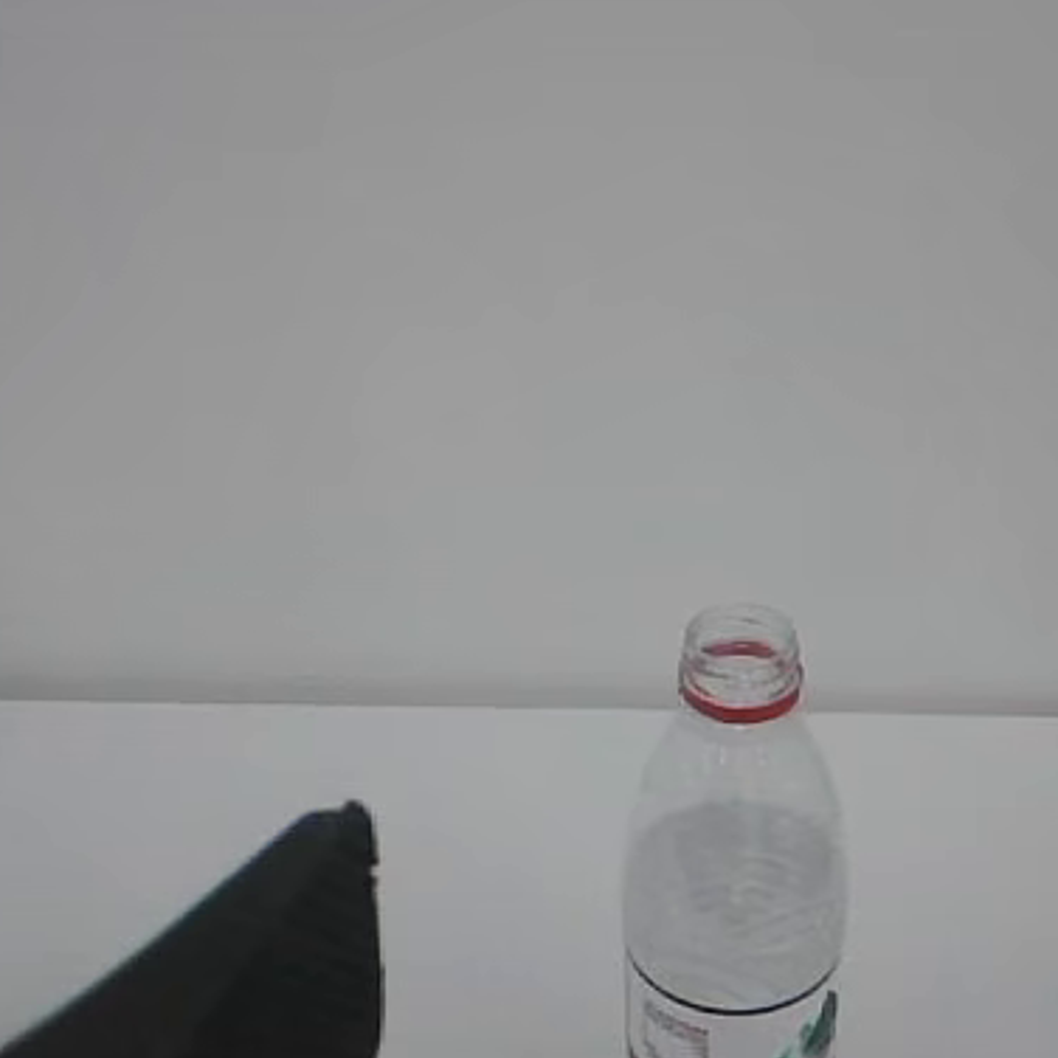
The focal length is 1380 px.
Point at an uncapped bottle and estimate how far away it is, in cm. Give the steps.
Location: (735, 972)
Edges: (623, 920), (845, 920)
Apparent span = 845 - 623 = 222 px
Physical span ≈ 6.0 cm
Distance from the camera = focal length · physical span / apparent span = 1380 · 6.0 / 222 = 37.3 cm
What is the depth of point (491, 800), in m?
0.62
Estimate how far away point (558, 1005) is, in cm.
52.1
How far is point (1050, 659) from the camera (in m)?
0.69
